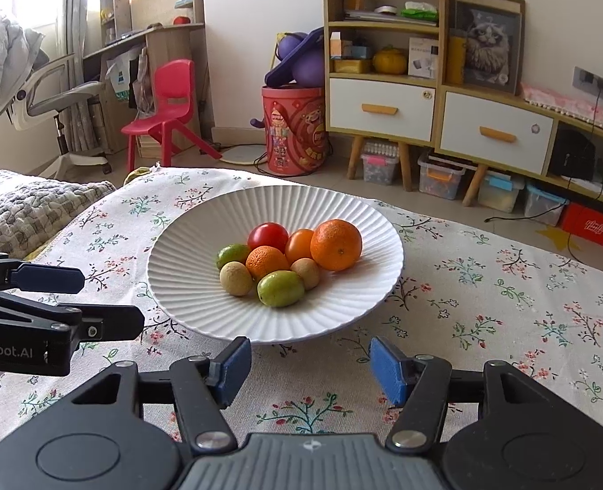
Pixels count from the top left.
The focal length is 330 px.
Depth-wise, which is further back, point [337, 116] or point [31, 280]?
Point [337, 116] is more distant.
How much depth separates point [390, 157] from point [268, 46]?
Depth difference is 178 millimeters.
For point [93, 234] and point [498, 202], whose distance to the camera is larger?
point [498, 202]
